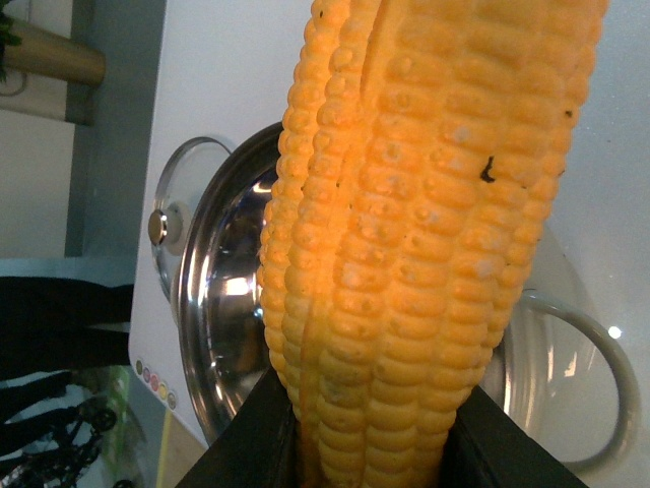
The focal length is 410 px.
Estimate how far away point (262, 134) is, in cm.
23.8
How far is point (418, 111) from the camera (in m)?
0.060
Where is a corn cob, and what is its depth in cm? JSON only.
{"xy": [427, 254], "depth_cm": 6.2}
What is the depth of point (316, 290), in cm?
6.7
